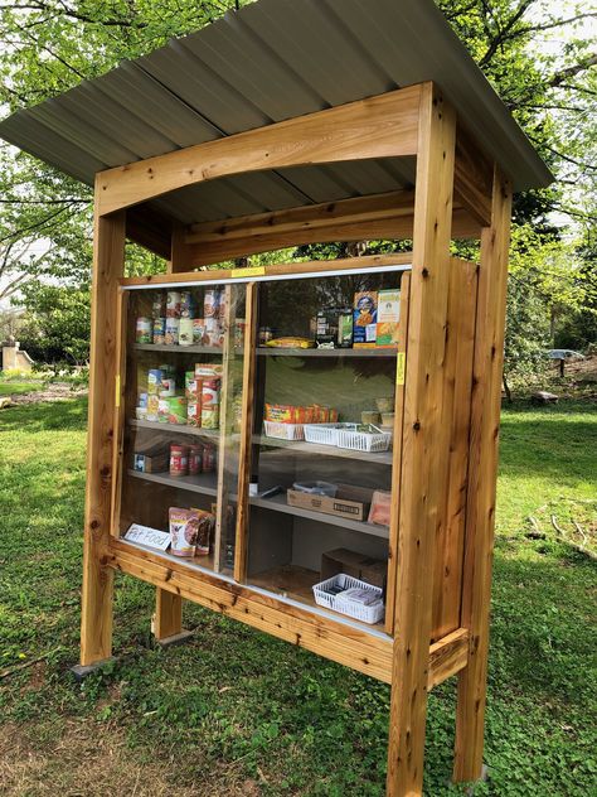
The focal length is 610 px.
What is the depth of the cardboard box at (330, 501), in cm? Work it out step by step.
Endpoints: (287, 490), (369, 506)
Actual span ≈ 34.9 cm
Span in pixels = sqrt((369 - 287)^2 + (506 - 490)^2) = 84 px
Depth = focal length * actual span / span in pixels = 610 * 34.9 / 84 = 253.4 cm
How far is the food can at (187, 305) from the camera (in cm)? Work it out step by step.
Endpoints: (187, 291), (187, 318)
Actual span ≈ 14.1 cm
Span in pixels = 318 - 291 = 27 px
Depth = focal length * actual span / span in pixels = 610 * 14.1 / 27 = 318.6 cm
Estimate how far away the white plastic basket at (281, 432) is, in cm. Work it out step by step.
Endpoints: (263, 429), (303, 433)
Actual span ≈ 18.0 cm
Span in pixels = sqrt((303 - 263)^2 + (433 - 429)^2) = 40 px
Depth = focal length * actual span / span in pixels = 610 * 18.0 / 40 = 274.5 cm
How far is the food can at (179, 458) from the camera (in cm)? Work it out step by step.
Endpoints: (179, 444), (178, 476)
Actual span ≈ 16.8 cm
Span in pixels = sqrt((179 - 178)^2 + (476 - 444)^2) = 32 px
Depth = focal length * actual span / span in pixels = 610 * 16.8 / 32 = 320.2 cm
